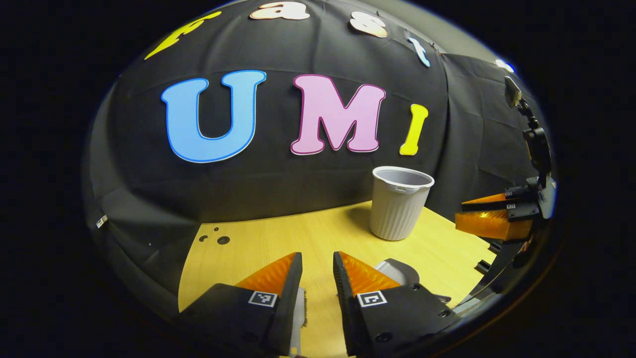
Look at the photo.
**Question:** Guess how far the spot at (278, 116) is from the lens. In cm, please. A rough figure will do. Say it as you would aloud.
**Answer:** Forty-four centimetres.

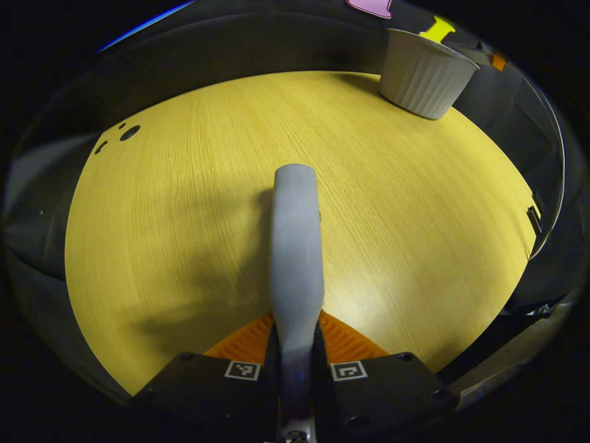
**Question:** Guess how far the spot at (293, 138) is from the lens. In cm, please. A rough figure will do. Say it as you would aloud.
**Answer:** Twenty-five centimetres.

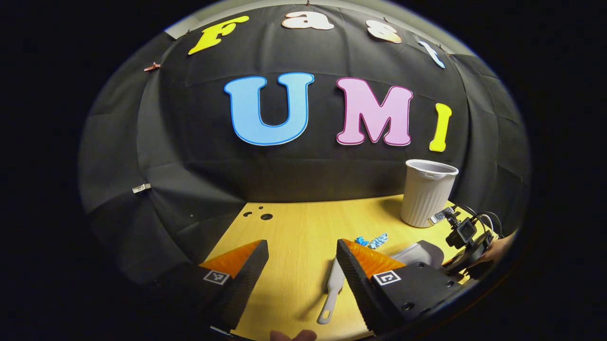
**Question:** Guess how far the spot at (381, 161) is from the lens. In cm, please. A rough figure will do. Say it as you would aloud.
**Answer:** Sixty-four centimetres.

